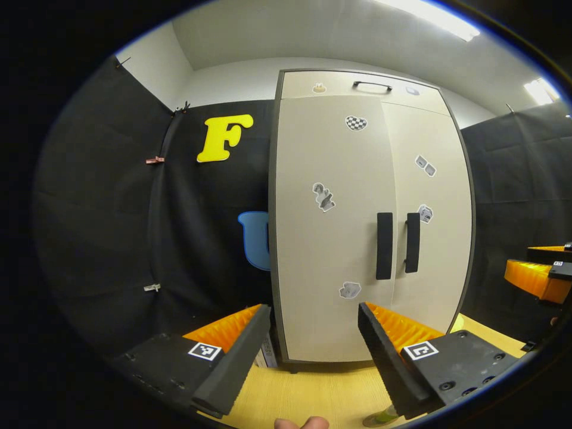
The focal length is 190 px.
Input: Say the depth of pixel (192, 179). (Unit: cm)
Output: 89.8 centimeters
Input: Is pixel (205, 192) in front of pixel (325, 198), as seen from the camera? Yes or no?
Output: No
Input: Can you see whether pixel (180, 295) or pixel (304, 147) is farther from the camera?
Output: Pixel (180, 295)
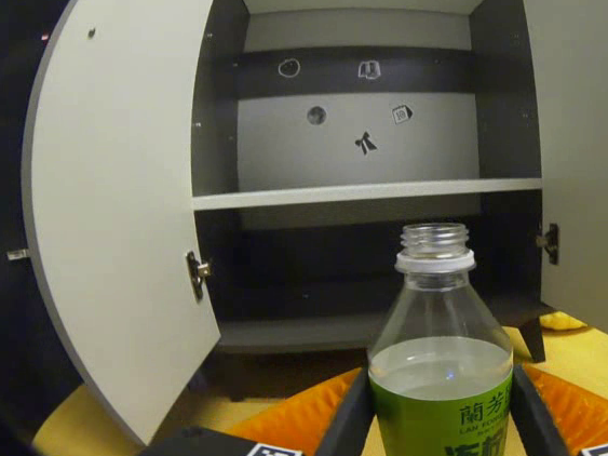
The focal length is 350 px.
Input: Say the depth of pixel (262, 317). (Unit: cm)
Output: 52.3 centimeters
Input: Is the bottle at (442, 388) in front of pixel (539, 443), as seen from the camera? Yes or no?
Output: No
Input: Can you see whether pixel (241, 24) or pixel (521, 119) is farther from the camera?
Output: Pixel (241, 24)
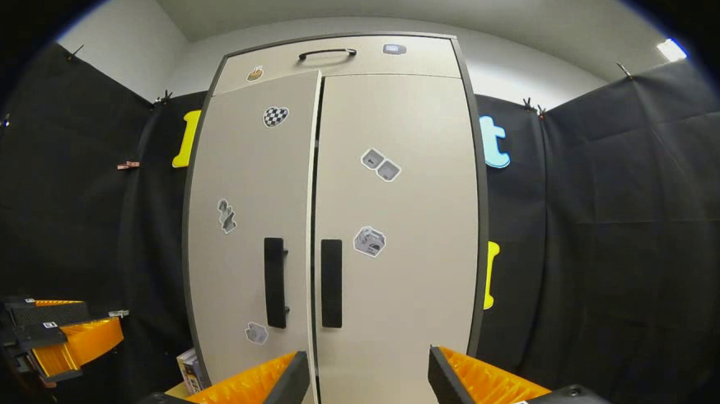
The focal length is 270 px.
Input: Say the depth of pixel (432, 280). (Unit: cm)
Output: 34.2 centimeters
Input: Is the cabinet at (361, 261) in front of pixel (520, 336), as seen from the camera? Yes or no?
Output: Yes
Input: Can you see whether pixel (491, 66) or pixel (362, 298) is farther from the camera?
Output: Pixel (491, 66)
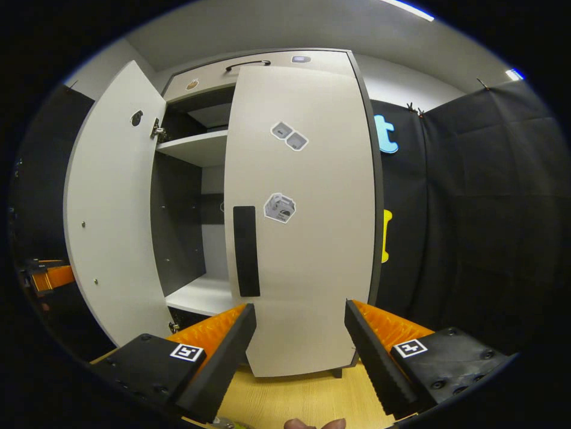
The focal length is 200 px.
Input: Say the depth of pixel (407, 105). (Unit: cm)
Output: 95.4 centimeters
Input: Is pixel (386, 96) in front of pixel (130, 252), as seen from the camera? Yes or no?
Output: No
Input: Can you see whether pixel (240, 136) or pixel (187, 156) is farther from the camera?
Output: Pixel (187, 156)
